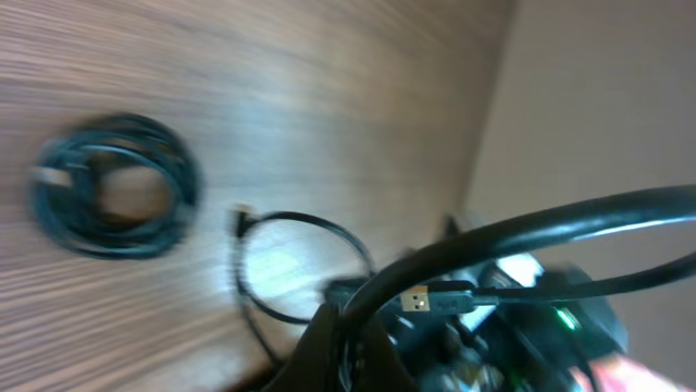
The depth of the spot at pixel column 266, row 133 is 362 mm.
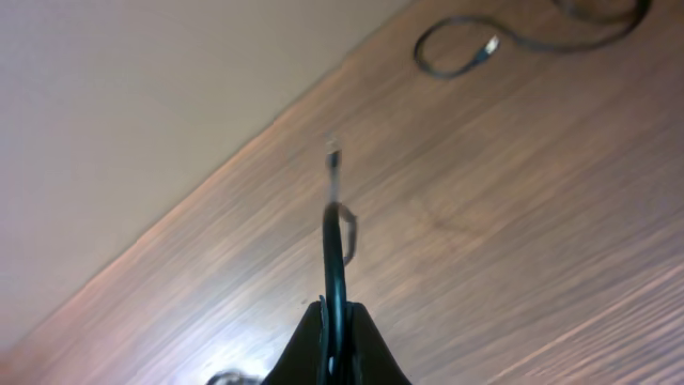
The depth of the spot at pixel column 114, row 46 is 433 mm.
